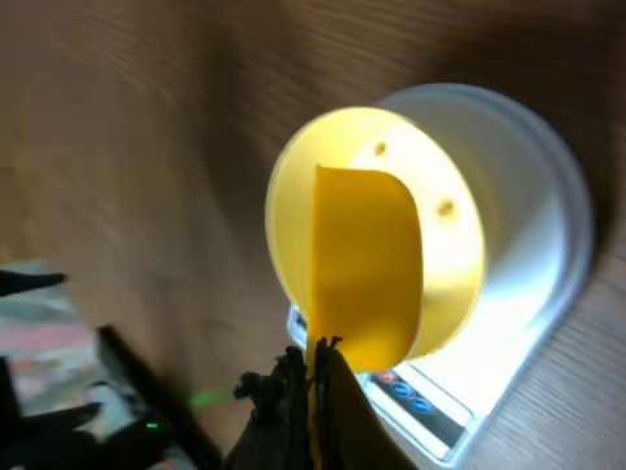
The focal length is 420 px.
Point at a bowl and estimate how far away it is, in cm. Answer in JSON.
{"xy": [457, 223], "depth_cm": 16.4}
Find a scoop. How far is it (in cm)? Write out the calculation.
Location: (367, 266)
Endpoints: (309, 267), (422, 274)
Span in pixels = sqrt((422 - 309)**2 + (274 - 267)**2) = 113 px
Actual span ~ 3.1 cm
Depth = focal length * actual span / span in pixels = 420 * 3.1 / 113 = 11.5 cm
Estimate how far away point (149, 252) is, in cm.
52.0
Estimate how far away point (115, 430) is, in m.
0.573
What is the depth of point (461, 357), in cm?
23.8
